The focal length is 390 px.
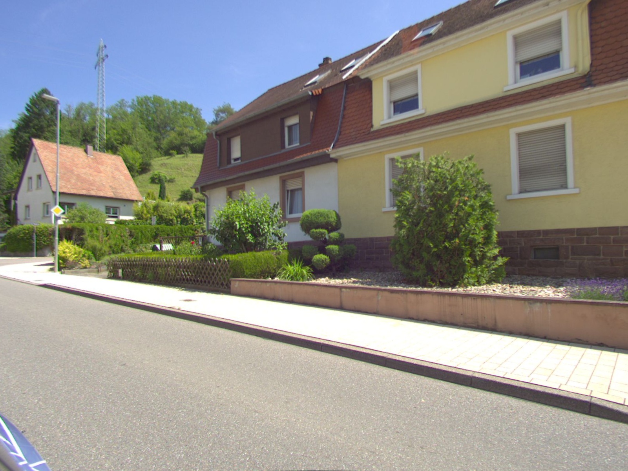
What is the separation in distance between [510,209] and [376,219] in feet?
12.6

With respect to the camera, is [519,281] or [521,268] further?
[521,268]

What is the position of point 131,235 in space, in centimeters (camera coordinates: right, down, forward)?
(-1405, 2, 3032)

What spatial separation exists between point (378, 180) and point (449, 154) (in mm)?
3637

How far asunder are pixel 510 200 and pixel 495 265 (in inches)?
88.0

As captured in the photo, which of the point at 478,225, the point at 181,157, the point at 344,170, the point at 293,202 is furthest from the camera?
the point at 181,157

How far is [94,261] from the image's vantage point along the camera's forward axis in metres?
23.4

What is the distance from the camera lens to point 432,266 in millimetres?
8208

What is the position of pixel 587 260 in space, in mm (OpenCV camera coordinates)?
(5914, 532, 8414)

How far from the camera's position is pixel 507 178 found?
9.59 metres

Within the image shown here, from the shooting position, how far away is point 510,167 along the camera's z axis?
31.3 feet

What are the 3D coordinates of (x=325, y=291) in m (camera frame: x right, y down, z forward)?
(0.23, 1.08, 7.81)

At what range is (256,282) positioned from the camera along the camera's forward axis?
363 inches

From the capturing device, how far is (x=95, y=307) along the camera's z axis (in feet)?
29.7

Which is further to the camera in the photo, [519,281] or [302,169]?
[302,169]

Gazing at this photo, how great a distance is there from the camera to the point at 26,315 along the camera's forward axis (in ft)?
27.0

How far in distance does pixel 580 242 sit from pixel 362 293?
203 inches

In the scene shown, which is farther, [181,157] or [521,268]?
[181,157]

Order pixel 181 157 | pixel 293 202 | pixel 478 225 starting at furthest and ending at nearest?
pixel 181 157, pixel 293 202, pixel 478 225

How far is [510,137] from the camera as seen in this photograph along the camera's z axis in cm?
960

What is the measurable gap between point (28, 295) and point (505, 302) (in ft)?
40.5

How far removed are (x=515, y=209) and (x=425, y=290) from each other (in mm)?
4475

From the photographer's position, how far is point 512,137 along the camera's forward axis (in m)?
9.53
